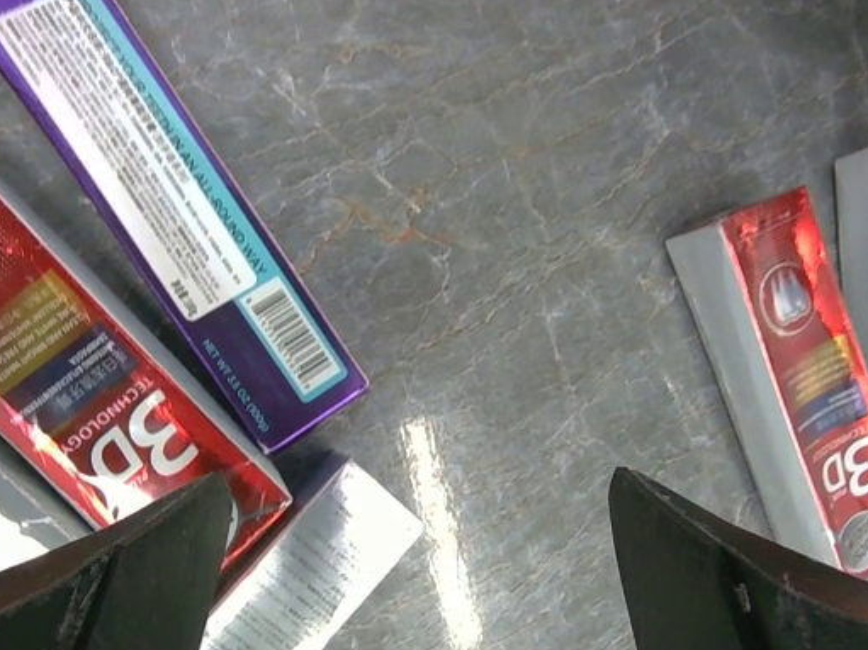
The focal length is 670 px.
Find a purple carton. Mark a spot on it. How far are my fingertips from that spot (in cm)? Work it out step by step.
Where the fingertips would meet: at (418, 489), depth ≈ 14.9 cm
Purple carton: at (70, 55), depth ≈ 22.9 cm
Forward = object depth − fingertip depth = 22.9 − 14.9 = 8.0 cm
Right of the fingertips ≈ -12.2 cm
Down from the fingertips ≈ -14.1 cm
Distance = √(forward² + right² + down²) = √(8.0² + (-12.2)² + (-14.1)²) = 20.3 cm
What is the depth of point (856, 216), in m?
0.361
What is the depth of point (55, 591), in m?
0.083
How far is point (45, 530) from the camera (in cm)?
22.5
